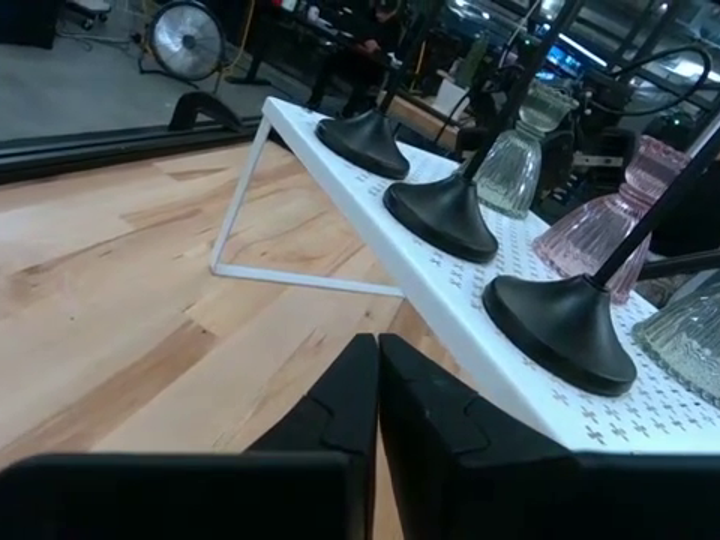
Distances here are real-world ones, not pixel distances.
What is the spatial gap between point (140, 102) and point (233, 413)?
3204 millimetres

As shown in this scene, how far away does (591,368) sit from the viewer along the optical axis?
182mm

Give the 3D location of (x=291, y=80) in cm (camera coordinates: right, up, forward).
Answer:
(-67.6, 185.8, 473.4)

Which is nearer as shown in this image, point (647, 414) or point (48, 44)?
point (647, 414)

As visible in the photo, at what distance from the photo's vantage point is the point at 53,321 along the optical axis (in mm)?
288

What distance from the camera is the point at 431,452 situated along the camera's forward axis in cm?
6.6

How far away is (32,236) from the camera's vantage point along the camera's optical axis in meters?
0.340

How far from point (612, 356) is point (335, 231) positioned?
0.440 meters

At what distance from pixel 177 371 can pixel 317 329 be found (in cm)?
13.7

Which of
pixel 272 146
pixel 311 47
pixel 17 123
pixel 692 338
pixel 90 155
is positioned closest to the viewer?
pixel 692 338

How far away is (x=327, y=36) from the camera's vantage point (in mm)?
4220

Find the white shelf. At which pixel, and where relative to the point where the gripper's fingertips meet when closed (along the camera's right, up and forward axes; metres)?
(435, 285), offset (0.027, 0.014, 0.093)

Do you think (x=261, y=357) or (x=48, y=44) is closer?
(x=261, y=357)

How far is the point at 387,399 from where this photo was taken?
0.088 meters

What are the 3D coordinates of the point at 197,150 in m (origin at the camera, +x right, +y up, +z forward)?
(-0.209, 0.153, 0.613)

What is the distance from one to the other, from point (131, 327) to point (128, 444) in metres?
0.092

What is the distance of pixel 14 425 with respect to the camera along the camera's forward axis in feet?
0.743

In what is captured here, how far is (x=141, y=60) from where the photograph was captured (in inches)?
141.71
